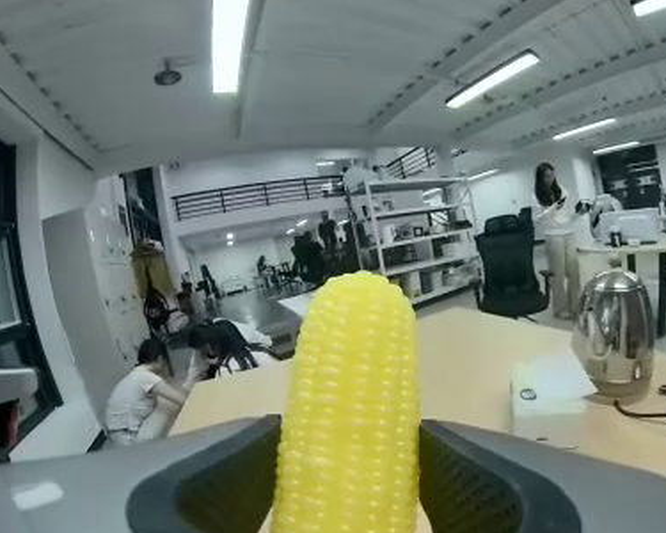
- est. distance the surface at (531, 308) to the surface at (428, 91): 2.53 meters
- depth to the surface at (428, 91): 2.64 meters
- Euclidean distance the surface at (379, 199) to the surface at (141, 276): 3.24 meters
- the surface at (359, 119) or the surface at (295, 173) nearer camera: the surface at (359, 119)
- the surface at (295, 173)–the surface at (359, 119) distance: 2.01 meters
